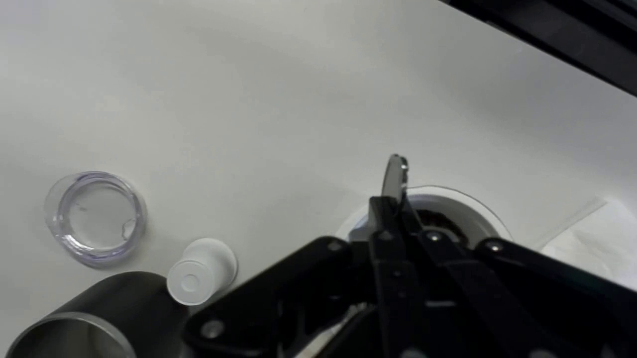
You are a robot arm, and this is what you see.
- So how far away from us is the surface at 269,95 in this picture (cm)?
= 32.7
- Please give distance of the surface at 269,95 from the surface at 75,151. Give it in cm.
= 18.1
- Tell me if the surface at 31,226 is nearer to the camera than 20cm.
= No
